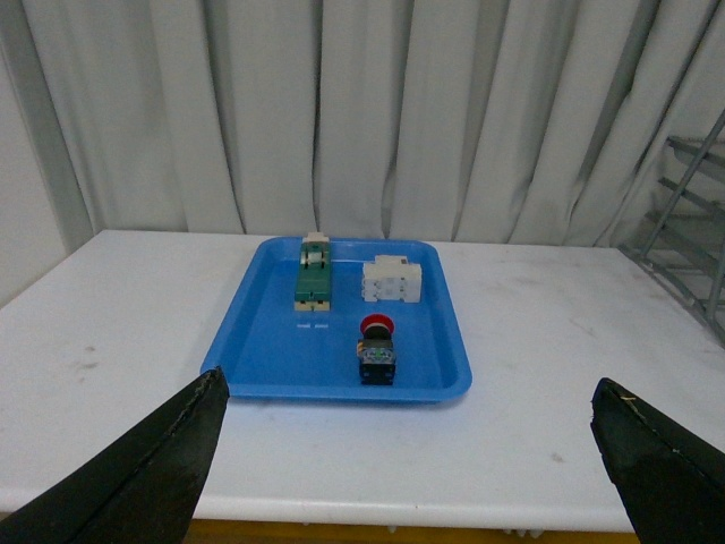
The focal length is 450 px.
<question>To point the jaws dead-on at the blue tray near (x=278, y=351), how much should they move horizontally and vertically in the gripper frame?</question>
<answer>The gripper should go 10.3 cm to the left and 25.6 cm down.</answer>
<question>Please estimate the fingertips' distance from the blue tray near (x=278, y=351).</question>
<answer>Looks like 42.4 cm.</answer>
